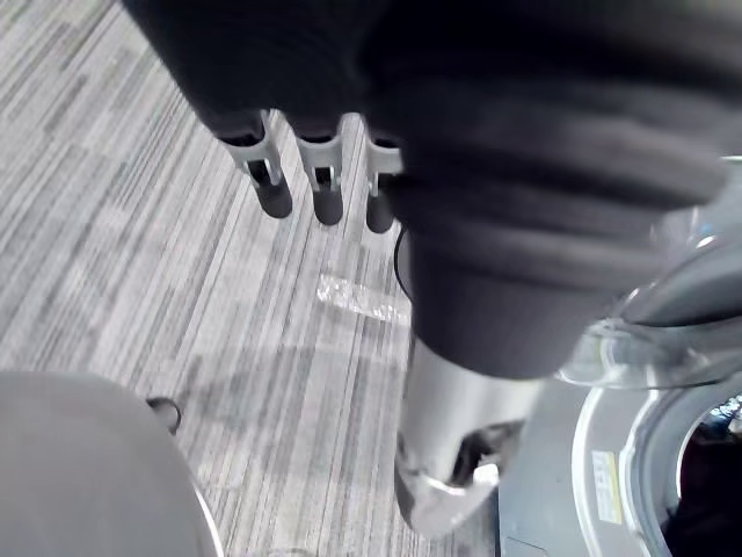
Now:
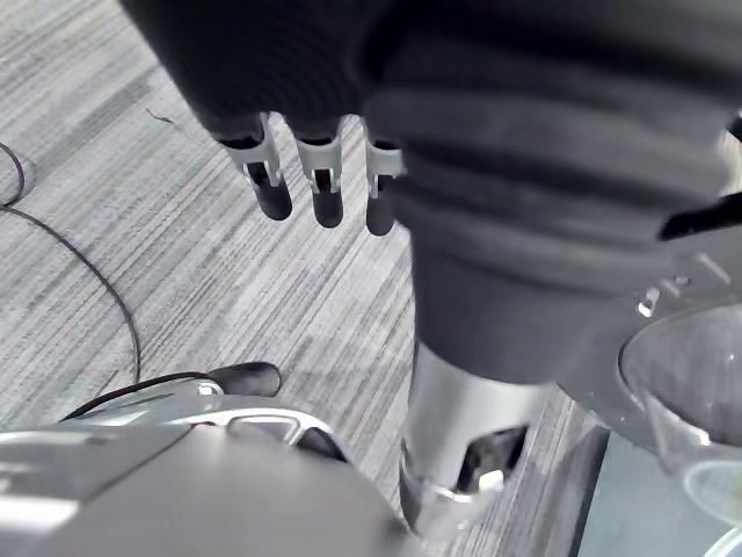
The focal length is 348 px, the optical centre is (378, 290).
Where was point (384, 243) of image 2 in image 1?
[250, 240]
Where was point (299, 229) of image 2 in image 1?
[149, 247]
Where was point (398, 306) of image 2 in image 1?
[284, 297]
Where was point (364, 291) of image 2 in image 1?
[244, 292]
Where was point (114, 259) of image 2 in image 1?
out of view
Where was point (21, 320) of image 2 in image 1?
out of view
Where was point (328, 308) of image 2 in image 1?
[210, 320]
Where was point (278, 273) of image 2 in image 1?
[139, 301]
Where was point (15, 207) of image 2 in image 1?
out of view
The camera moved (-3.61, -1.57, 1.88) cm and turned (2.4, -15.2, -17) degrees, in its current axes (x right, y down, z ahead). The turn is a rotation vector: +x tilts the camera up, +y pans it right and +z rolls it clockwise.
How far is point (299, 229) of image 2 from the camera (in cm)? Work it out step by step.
Same point in image 1: (149, 247)
Lens distortion: small
Corrected for the turn = (149, 247) rotated by (-2.4, 15.2, 17) degrees = (281, 221)
Shift in x = 281 - 299 = -18 px
Pixels from centre = 281 - 378 = -97 px
Depth = (focal length * move right - pixels from centre * move ahead) / shift = (348 * (-3.61) - (-97) * 1.88) / (-18) = (-1256.28 - (-182.36)) / (-18) = -1073.92 / (-18) = 59.7 cm
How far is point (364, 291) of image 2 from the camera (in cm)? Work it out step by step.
Same point in image 1: (244, 292)
Lens distortion: small
Corrected for the turn = (244, 292) rotated by (-2.4, 15.2, 17) degrees = (344, 282)
Shift in x = 344 - 364 = -20 px
Pixels from centre = 344 - 378 = -34 px
Depth = (focal length * move right - pixels from centre * move ahead) / shift = (348 * (-3.61) - (-34) * 1.88) / (-20) = (-1256.28 - (-63.92)) / (-20) = -1192.36 / (-20) = 59.6 cm
